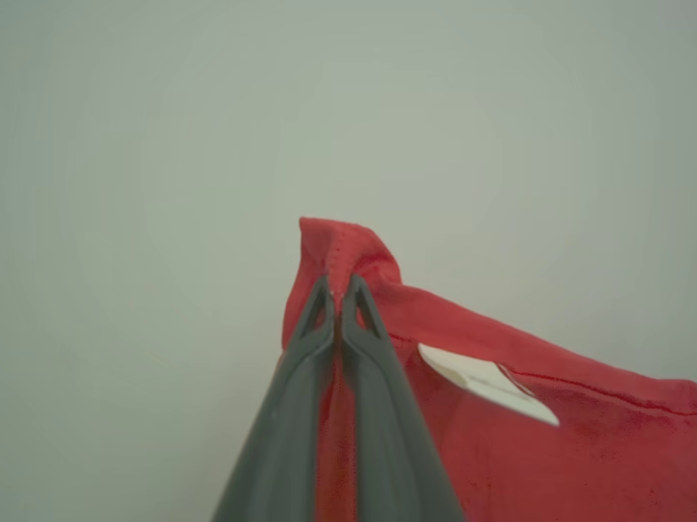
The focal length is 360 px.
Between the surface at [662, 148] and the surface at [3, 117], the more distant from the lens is the surface at [662, 148].
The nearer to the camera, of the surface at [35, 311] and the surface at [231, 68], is the surface at [35, 311].
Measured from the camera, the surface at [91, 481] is 9.9 inches away.
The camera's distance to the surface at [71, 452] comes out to 9.8 inches.
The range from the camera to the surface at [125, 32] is 11.7 inches.
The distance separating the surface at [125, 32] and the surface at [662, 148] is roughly 24.0 inches.
